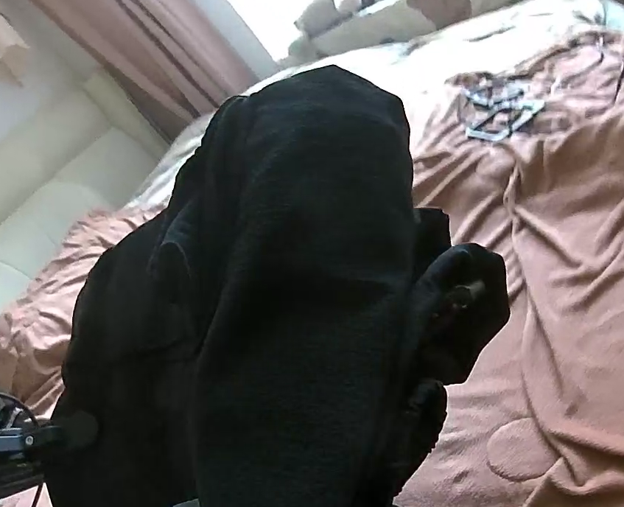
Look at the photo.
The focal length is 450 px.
How far off is the spot at pixel 51,208 from whoever took this picture? Use millimetres. Number only.
=> 1509
For my depth test, please say which of the spot at pixel 348,433 and the spot at pixel 61,206 is the farther object.
=> spot at pixel 61,206
the spot at pixel 26,332 further from lens than the spot at pixel 257,289
Yes or no?
=> Yes.
Give the depth of the spot at pixel 386,166 relative to the camera. Use millimetres. Number only.
=> 97
For this image, determine the depth of the spot at pixel 336,173. Use millimetres. Number only.
=> 93
